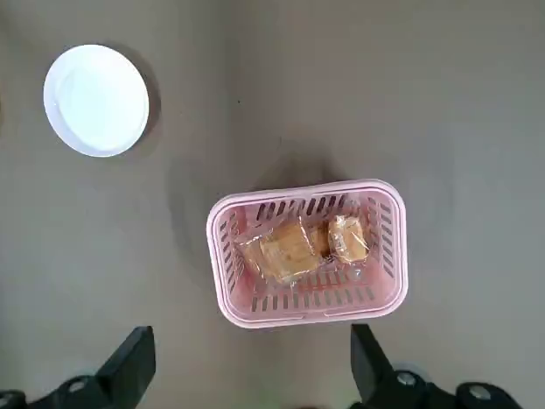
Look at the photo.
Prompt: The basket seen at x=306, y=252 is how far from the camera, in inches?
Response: 19.5 in.

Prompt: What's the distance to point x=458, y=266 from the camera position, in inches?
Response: 24.3 in.

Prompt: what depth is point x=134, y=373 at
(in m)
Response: 0.120 m.

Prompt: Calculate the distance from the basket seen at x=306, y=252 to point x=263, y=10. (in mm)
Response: 397 mm.

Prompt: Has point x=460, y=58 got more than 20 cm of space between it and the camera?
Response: Yes.

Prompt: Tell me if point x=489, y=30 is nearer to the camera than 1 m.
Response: Yes.

